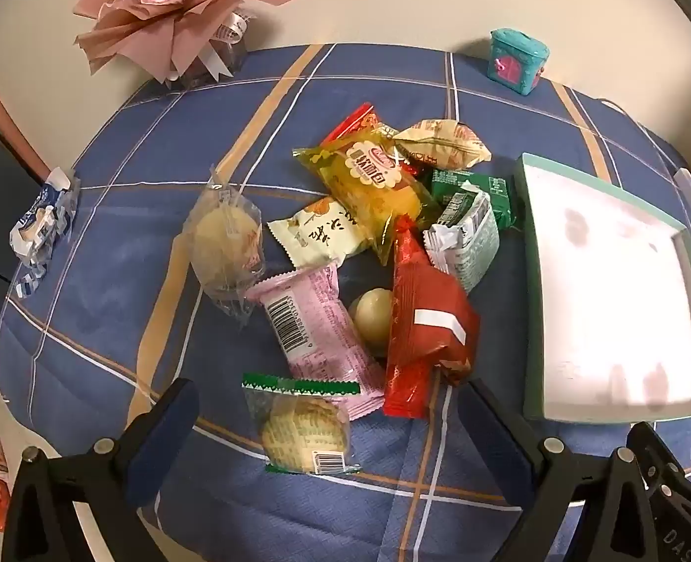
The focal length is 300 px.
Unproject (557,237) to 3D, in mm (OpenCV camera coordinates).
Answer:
(192, -41, 224)

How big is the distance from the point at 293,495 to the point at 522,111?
0.48 meters

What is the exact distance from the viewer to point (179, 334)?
21.2 centimetres

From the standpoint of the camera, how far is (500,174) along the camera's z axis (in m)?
0.26

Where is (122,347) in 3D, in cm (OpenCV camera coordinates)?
(-19.6, 5.7, 21.0)

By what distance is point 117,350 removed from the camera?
209 mm

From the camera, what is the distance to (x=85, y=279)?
9.72 inches

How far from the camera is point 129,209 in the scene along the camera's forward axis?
0.28 m

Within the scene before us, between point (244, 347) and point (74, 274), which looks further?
point (74, 274)

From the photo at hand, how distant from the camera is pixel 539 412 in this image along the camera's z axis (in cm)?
14.7

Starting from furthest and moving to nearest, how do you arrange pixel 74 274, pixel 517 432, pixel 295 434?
1. pixel 74 274
2. pixel 295 434
3. pixel 517 432

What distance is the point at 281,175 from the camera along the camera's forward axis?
274 millimetres

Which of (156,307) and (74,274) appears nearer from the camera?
(156,307)

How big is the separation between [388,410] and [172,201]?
28.7 centimetres

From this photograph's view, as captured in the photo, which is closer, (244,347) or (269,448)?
(269,448)

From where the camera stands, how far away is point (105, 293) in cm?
23.6

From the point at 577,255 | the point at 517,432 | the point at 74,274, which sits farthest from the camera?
the point at 74,274

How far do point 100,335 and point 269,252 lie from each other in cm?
18.8

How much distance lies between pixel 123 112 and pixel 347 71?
456mm

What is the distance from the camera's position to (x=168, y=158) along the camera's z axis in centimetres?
31.3

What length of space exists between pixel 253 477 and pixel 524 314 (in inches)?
8.83

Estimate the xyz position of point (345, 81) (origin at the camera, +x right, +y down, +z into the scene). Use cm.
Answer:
(0.4, -26.7, 34.5)

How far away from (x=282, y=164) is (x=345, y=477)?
27.2 cm
